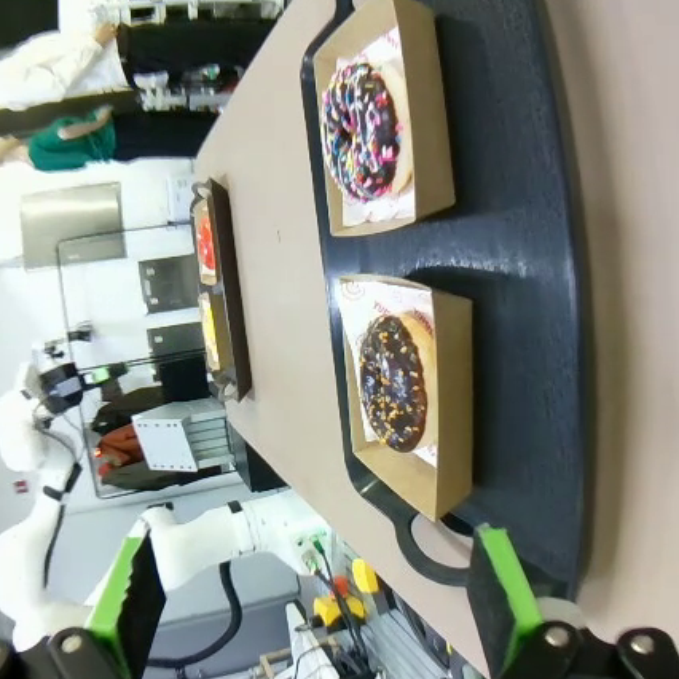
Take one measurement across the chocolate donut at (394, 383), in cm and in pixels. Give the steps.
Actual size ≈ 9.2 cm
Opposite edges: (392, 314), (392, 448)
Apparent size = 448 - 314 = 134 px
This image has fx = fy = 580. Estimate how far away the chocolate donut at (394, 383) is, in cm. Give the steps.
Depth = focal length × actual size / apparent size = 580 × 9.2 / 134 = 39.8 cm
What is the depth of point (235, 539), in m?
1.110
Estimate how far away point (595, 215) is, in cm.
22.9
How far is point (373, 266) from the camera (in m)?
0.441
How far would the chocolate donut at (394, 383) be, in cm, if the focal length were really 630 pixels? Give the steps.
Depth = focal length × actual size / apparent size = 630 × 9.2 / 134 = 43.3 cm
